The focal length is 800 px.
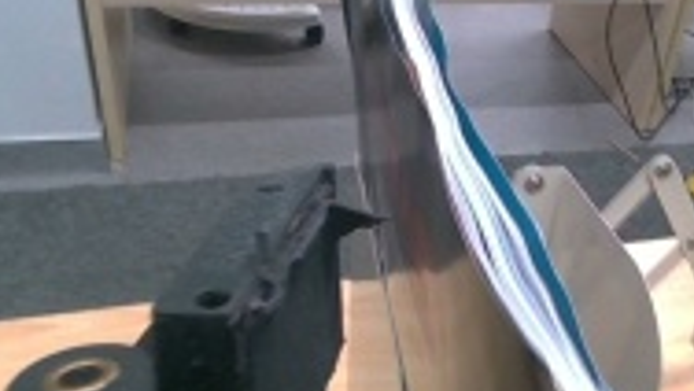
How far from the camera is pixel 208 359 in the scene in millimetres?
72

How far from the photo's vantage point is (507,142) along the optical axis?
1.823m

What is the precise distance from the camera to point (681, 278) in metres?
0.514

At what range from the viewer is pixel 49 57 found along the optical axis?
154.2 centimetres

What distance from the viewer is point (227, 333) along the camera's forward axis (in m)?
0.071

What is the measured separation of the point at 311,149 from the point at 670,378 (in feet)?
4.484

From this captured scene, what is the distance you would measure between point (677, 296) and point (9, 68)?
1359 millimetres

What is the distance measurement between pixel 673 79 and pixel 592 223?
5.510 feet

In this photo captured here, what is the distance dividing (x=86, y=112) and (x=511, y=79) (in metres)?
1.033

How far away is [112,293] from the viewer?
140.6 centimetres

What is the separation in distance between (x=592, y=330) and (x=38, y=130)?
1.484m

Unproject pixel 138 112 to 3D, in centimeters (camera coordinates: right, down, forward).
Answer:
(-45.1, -18.5, 185.5)

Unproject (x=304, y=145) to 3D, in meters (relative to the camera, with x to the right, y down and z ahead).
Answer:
(-0.085, -0.109, 1.779)

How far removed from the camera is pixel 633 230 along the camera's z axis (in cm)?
158.9

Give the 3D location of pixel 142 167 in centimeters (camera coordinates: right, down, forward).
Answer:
(-40.3, -5.7, 169.0)

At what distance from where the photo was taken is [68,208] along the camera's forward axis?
1585 mm

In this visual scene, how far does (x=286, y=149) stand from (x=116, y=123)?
13.52 inches

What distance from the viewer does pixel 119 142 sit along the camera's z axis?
1.667 meters
